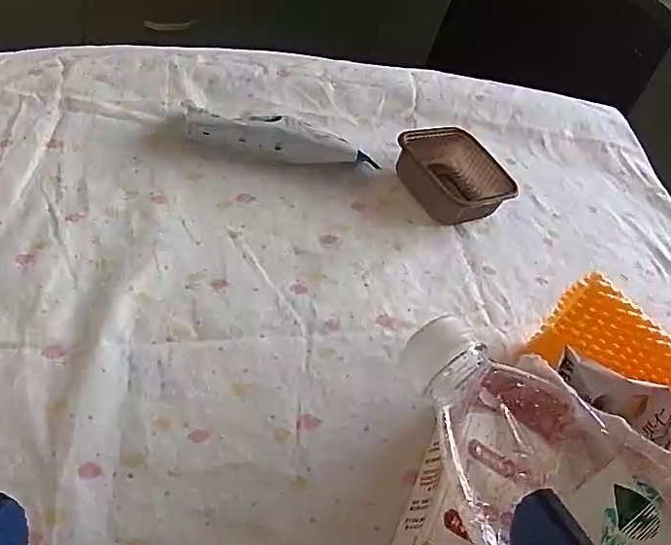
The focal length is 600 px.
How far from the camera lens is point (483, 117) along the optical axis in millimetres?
467

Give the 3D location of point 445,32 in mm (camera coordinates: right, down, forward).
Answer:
(298, -630, 1466)

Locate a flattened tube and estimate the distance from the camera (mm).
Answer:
(278,142), 353 mm

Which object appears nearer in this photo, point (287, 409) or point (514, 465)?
point (514, 465)

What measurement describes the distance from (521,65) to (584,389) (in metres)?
1.162

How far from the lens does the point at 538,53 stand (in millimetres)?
1203

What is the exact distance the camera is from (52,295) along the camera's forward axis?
261 mm

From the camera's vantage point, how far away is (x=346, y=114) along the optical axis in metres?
0.419

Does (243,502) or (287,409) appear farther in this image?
(287,409)

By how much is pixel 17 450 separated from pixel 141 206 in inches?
5.99

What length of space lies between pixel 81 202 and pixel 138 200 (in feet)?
0.105

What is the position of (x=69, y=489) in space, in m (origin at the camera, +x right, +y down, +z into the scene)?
(-0.104, 0.084, 0.206)

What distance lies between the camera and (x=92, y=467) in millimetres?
215

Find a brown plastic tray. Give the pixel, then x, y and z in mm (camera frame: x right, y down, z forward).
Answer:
[457, 176], at (82, -64, 389)

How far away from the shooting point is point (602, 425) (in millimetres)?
252

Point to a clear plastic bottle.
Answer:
(501, 436)

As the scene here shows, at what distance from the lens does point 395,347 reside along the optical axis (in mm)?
301

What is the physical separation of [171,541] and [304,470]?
6.5cm

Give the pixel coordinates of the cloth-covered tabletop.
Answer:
(171,378)

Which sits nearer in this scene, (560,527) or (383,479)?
(560,527)

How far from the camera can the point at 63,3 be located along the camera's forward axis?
127.5cm
